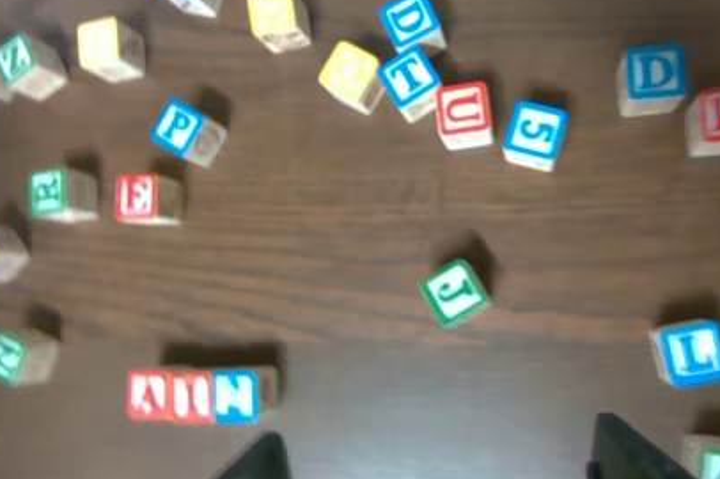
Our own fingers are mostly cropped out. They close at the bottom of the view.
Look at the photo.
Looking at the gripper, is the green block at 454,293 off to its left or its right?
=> Right.
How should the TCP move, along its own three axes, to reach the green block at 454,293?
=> Right: 1.6 cm, then down: 8.4 cm, then forward: 22.4 cm.
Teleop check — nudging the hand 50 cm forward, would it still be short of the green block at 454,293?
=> No.
